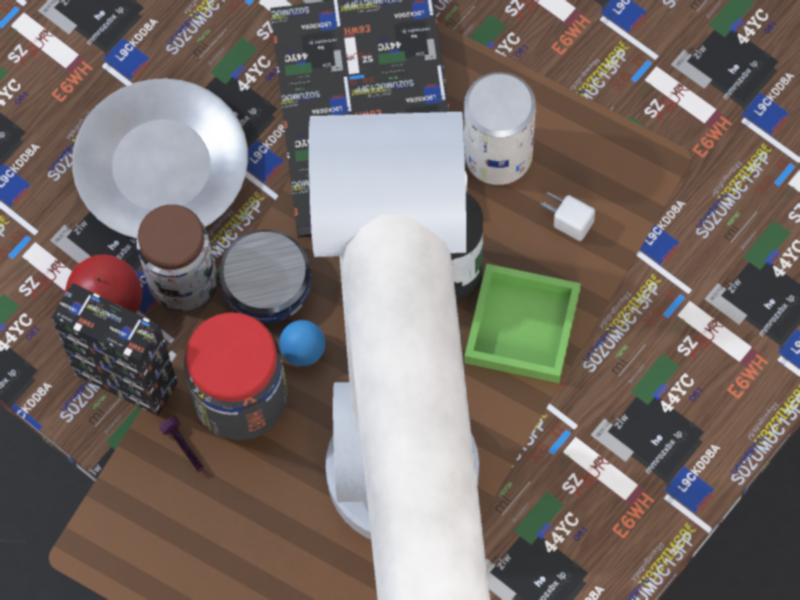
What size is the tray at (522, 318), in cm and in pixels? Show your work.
Physical size ≈ 9.7 cm
Opposite edges: (511, 372), (532, 274)
Size in the image = sqrt((532 - 511)^2 + (372 - 274)^2) = 100 px
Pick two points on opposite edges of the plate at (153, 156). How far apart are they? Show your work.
Physical size ≈ 16.8 cm
Opposite edges: (72, 170), (245, 142)
Size in the image = sqrt((245 - 72)^2 + (170 - 142)^2) = 175 px
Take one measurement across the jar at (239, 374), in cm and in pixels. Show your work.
Physical size ≈ 8.5 cm
Opposite edges: (190, 387), (282, 364)
Size in the image = sqrt((282 - 190)^2 + (387 - 364)^2) = 95 px
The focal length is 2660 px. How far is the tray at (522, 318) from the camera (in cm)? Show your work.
Depth = focal length * physical size / size in the image = 2660 * 9.7 / 100 = 258.0 cm
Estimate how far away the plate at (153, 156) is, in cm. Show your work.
Depth = focal length * physical size / size in the image = 2660 * 16.8 / 175 = 255.4 cm
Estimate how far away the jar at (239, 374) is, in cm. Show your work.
Depth = focal length * physical size / size in the image = 2660 * 8.5 / 95 = 238.0 cm
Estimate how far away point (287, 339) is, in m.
2.479
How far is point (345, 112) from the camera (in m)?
2.571
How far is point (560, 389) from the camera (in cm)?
249.8
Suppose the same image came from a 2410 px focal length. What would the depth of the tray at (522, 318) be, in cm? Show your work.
Depth = focal length * physical size / size in the image = 2410 * 9.7 / 100 = 233.8 cm
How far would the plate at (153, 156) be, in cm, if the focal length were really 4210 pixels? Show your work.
Depth = focal length * physical size / size in the image = 4210 * 16.8 / 175 = 404.2 cm
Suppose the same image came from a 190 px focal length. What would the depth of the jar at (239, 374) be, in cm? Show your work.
Depth = focal length * physical size / size in the image = 190 * 8.5 / 95 = 17.0 cm
